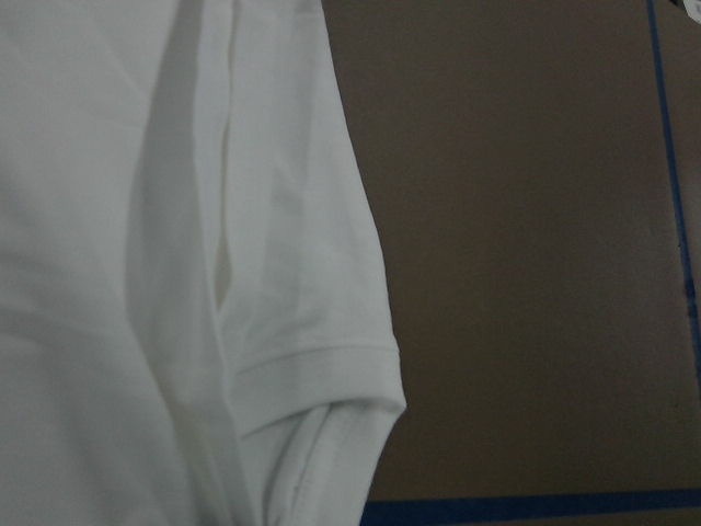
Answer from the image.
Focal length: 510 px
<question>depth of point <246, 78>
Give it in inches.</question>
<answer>8.2</answer>
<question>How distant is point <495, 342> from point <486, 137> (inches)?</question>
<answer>4.4</answer>
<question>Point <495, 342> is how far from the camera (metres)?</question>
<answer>0.241</answer>
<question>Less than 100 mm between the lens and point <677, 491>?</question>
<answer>no</answer>
